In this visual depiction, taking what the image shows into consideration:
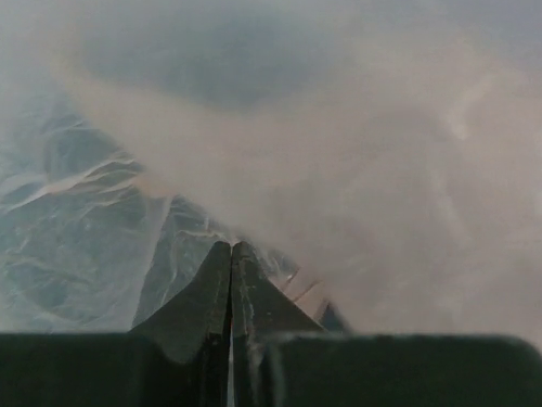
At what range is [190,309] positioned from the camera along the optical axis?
8.8 centimetres

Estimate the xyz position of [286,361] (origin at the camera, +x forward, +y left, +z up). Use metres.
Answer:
(0.032, -0.001, -0.011)

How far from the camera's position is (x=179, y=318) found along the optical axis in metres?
0.084

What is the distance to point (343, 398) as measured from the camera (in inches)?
1.22

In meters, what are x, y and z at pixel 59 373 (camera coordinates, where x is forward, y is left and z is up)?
(0.031, 0.014, -0.012)

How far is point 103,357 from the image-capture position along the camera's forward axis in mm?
32

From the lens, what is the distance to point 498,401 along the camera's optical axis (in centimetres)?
3.2

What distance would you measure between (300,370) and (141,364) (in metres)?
0.011

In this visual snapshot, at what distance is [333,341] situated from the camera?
0.111 ft

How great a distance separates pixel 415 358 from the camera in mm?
33

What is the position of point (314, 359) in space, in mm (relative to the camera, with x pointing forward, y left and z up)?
(33, -3, -11)

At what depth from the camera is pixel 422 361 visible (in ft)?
0.108

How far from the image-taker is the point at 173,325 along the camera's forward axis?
8.0 centimetres
